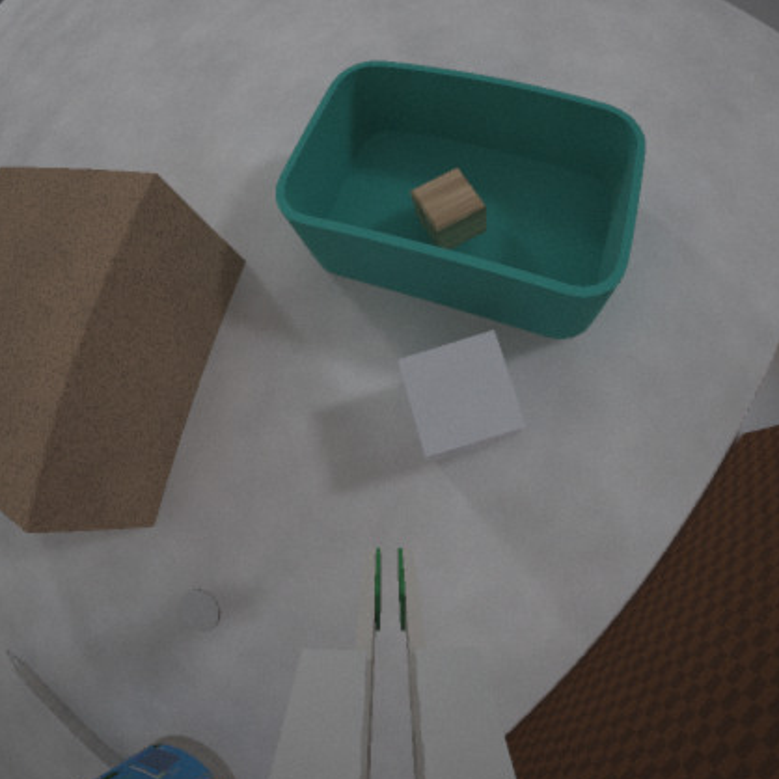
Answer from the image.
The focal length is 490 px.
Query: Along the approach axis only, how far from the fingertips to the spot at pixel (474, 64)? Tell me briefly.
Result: 148 millimeters in the pointing direction.
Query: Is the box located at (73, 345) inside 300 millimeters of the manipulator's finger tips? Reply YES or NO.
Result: YES
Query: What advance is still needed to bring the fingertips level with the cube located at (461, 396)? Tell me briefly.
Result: It's 42 millimeters.
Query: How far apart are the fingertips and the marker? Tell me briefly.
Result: About 273 millimeters.
